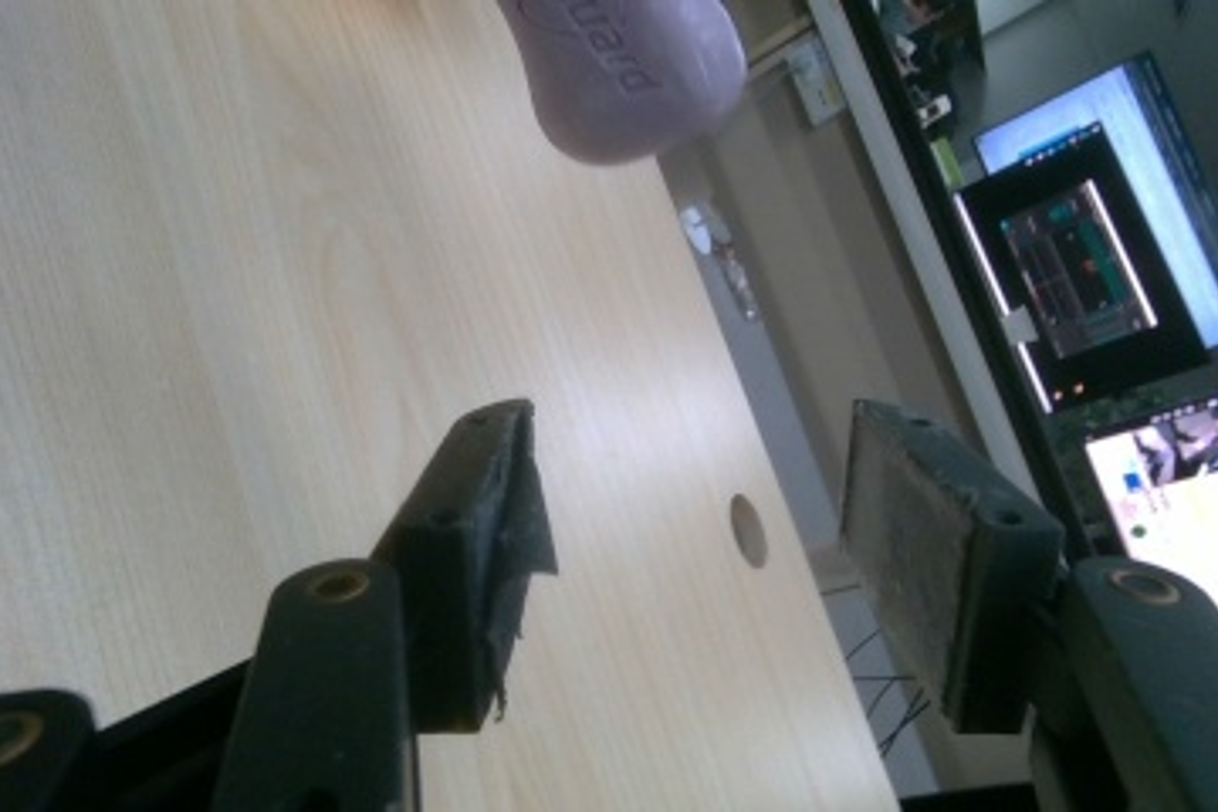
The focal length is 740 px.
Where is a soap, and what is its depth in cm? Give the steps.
Position in the image: (624, 59)
Opposite edges: (529, 82), (746, 82)
Apparent size = 746 − 529 = 217 px
True size ≈ 4.9 cm
Depth = focal length × true size / apparent size = 740 × 4.9 / 217 = 16.7 cm
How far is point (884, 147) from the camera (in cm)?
150.9
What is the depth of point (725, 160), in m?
1.943
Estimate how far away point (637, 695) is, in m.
0.325
